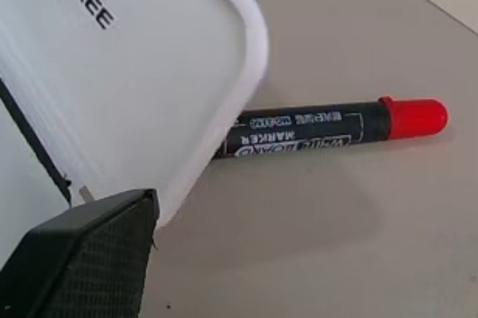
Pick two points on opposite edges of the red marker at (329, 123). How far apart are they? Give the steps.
True span ~ 1.6 cm
Opposite edges: (328, 106), (332, 146)
Span in pixels = sqrt((332 - 328)**2 + (146 - 106)**2) = 40 px
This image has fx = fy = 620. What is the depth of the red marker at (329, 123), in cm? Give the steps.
Depth = focal length * true span / span in pixels = 620 * 1.6 / 40 = 24.8 cm
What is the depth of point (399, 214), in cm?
25.5
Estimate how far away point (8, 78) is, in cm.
22.9
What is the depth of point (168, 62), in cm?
18.1
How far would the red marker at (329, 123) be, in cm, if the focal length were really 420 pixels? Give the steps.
Depth = focal length * true span / span in pixels = 420 * 1.6 / 40 = 16.8 cm
